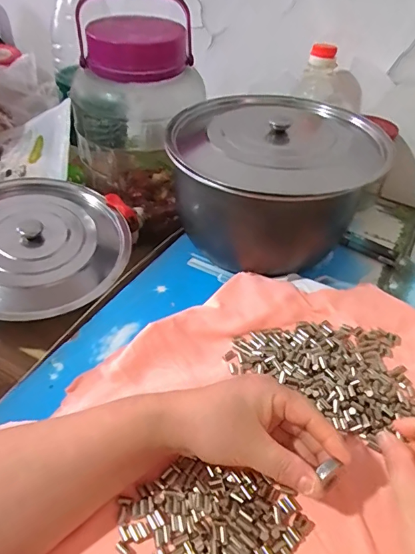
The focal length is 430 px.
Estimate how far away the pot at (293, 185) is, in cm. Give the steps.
Endpoints: (165, 151), (393, 151)
Real size ≈ 27.0 cm
Size in pixels = 393 - 165 = 228 px
Distance from the camera = focal length * real size / size in pixels = 430 * 27.0 / 228 = 50.9 cm
